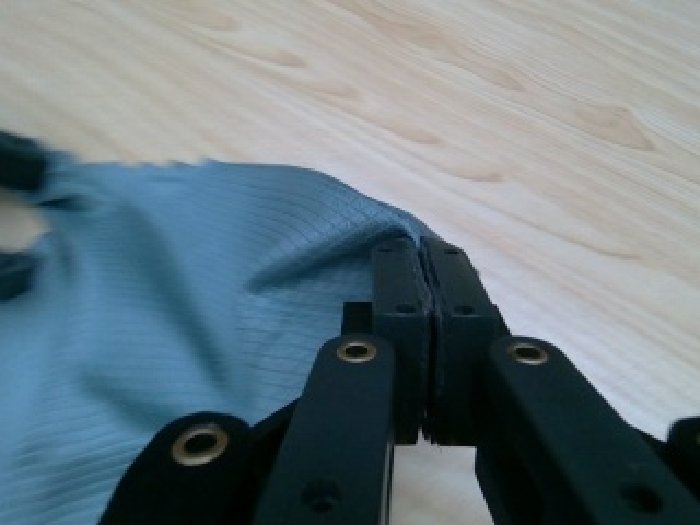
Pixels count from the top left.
[INFO] the spot at column 679, row 36 camera range: 25.3 centimeters
[INFO] the cloth near column 176, row 362 camera range: 15.9 centimeters
[INFO] the spot at column 644, row 362 camera range: 16.2 centimeters
